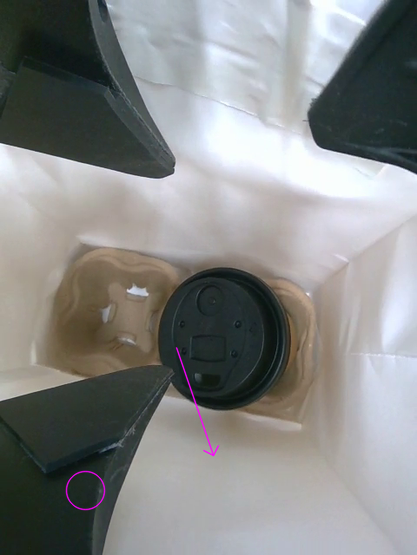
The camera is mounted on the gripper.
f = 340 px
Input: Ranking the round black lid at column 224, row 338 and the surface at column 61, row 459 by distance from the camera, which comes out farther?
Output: The round black lid at column 224, row 338.
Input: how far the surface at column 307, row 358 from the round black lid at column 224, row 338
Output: Around 8.7 cm, point to point.
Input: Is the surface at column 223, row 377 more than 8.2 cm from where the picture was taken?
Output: yes
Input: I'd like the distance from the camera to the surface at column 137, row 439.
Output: The surface at column 137, row 439 sits about 10.1 cm away.
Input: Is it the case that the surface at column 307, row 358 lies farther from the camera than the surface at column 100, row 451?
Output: yes
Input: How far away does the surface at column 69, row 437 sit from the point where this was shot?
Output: It's about 8.6 cm away.
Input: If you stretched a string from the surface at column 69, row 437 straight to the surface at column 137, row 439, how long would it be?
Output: It comes to 2.2 cm.
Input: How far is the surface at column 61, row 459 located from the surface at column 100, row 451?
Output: Close to 0.9 cm.
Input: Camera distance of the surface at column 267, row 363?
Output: Its depth is about 20.3 cm.
